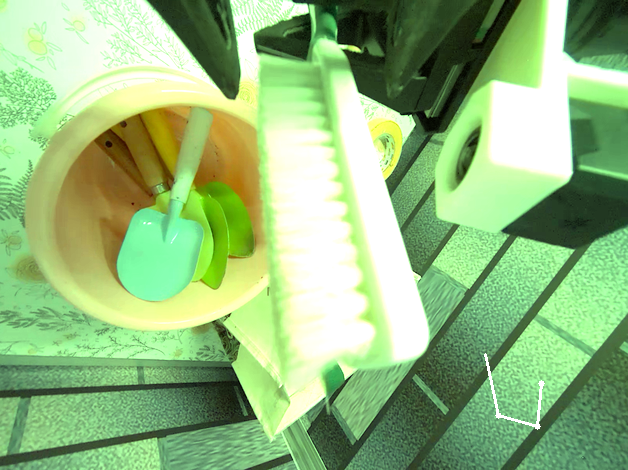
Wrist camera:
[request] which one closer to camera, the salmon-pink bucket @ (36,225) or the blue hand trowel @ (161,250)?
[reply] the salmon-pink bucket
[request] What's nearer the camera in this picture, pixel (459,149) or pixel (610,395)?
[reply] pixel (459,149)
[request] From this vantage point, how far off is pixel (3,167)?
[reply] 11.1 inches
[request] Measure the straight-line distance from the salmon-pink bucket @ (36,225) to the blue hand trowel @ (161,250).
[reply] 4.1 inches
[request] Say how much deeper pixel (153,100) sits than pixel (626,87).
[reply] 4.5 inches
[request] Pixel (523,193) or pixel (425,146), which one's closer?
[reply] pixel (523,193)
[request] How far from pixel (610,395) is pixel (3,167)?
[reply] 30.2 inches
